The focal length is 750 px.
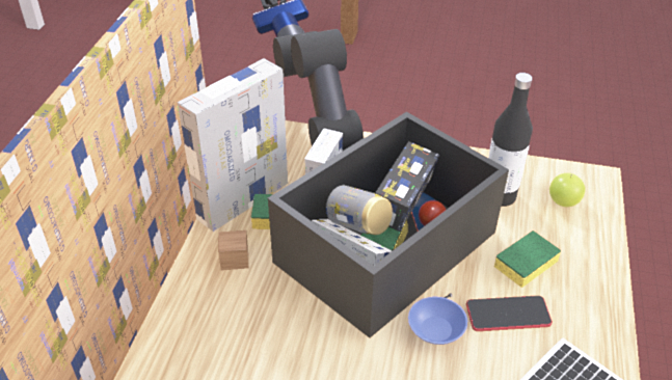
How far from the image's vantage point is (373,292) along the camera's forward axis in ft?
4.093

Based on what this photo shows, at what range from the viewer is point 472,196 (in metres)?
1.360

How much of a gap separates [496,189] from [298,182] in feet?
1.241

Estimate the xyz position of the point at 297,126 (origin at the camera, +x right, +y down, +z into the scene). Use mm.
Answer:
(-91, -152, 1796)

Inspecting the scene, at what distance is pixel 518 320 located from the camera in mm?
1351

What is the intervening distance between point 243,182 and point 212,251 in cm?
15.3

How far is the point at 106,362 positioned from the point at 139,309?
0.508 feet

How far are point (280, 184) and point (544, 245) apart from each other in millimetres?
567

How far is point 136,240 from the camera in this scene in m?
1.547

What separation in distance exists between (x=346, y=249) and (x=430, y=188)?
39.7 cm

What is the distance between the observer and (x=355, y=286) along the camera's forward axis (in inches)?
50.25

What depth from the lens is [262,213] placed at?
4.976 feet

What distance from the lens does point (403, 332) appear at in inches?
52.73

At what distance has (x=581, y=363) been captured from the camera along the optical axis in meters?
1.272

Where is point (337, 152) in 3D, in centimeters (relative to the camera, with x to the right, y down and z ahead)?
(0.2, -7.6, 150.4)

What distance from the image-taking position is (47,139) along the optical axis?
116.6 cm

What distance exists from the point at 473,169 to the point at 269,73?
0.437m

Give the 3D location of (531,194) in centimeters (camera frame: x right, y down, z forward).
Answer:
(42.6, 1.0, 162.1)
